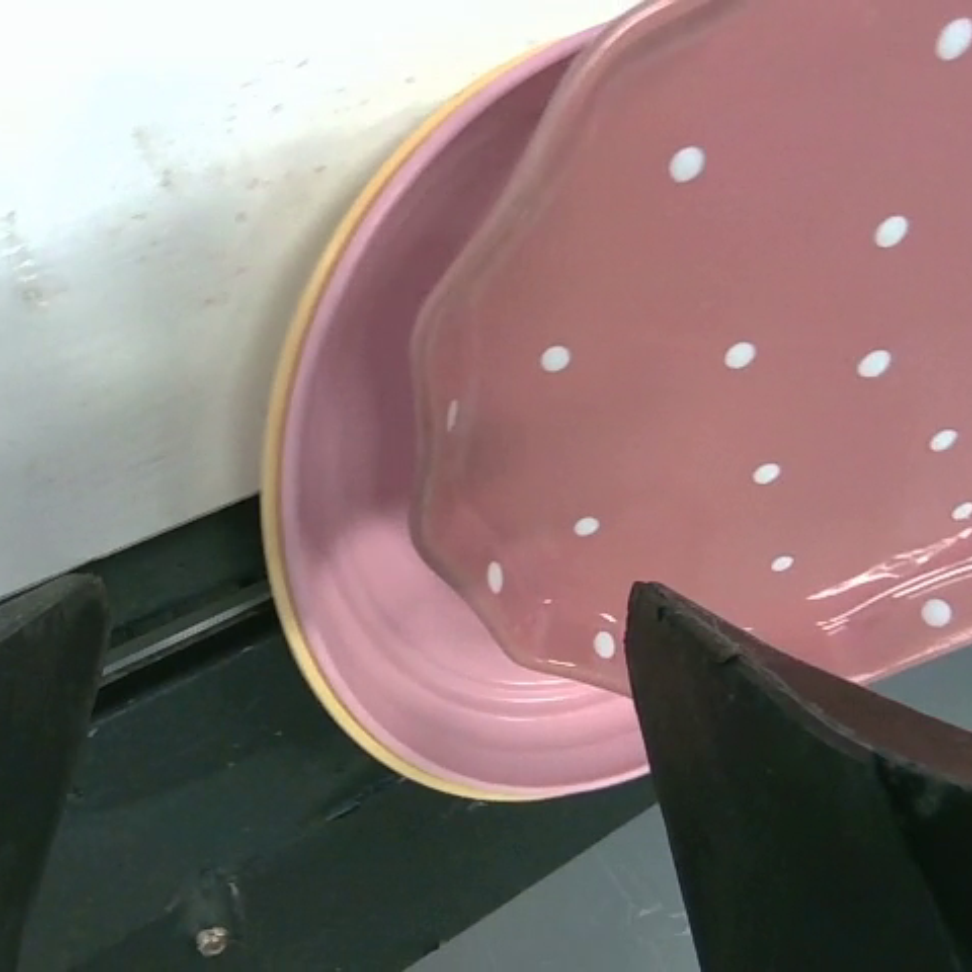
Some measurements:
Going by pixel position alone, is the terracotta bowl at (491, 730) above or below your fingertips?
below
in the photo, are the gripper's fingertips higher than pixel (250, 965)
yes
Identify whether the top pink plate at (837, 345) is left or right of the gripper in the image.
right
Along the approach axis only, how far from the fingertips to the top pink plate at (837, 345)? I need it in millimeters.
59mm
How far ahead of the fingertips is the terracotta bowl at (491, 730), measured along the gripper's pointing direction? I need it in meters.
0.020m
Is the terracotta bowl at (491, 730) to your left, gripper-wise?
no
